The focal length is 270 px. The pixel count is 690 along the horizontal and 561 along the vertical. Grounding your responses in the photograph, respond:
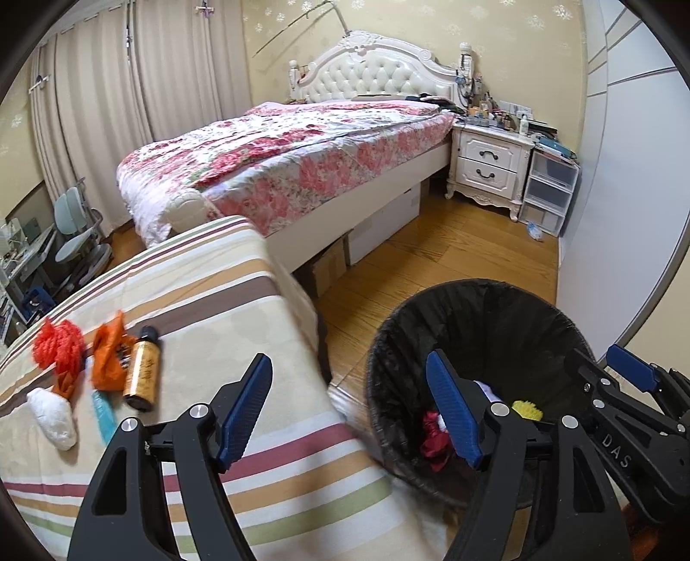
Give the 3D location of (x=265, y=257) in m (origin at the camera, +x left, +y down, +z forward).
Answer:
(0.090, -0.035, 0.275)

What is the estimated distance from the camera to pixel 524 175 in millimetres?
1271

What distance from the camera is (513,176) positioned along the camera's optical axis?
1309mm

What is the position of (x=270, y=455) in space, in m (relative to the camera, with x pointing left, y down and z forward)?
(0.045, 0.094, 0.125)

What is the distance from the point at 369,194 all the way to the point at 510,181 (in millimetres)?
1035

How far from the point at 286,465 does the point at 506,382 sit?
31.3cm

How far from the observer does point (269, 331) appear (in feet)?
0.63

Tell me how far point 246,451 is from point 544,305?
35.3 centimetres

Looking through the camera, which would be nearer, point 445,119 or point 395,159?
point 395,159

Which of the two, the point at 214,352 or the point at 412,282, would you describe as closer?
the point at 214,352

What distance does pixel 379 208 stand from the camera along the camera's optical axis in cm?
113.5

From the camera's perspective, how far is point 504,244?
1.31 metres

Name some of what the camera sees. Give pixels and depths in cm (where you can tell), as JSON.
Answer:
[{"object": "white wad", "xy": [54, 416]}, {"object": "orange wrapper", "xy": [108, 358]}, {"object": "teal strip", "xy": [103, 414]}, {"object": "striped cloth-covered table", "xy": [224, 302], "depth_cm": 21.8}, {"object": "red net ball", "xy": [62, 347]}, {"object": "brown bottle", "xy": [142, 371], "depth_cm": 14.2}]

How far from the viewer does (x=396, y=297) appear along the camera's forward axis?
3.568ft

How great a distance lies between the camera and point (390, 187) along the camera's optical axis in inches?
44.60

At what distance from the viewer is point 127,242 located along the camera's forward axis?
69.76 inches

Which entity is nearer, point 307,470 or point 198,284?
point 307,470

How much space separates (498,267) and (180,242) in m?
1.31
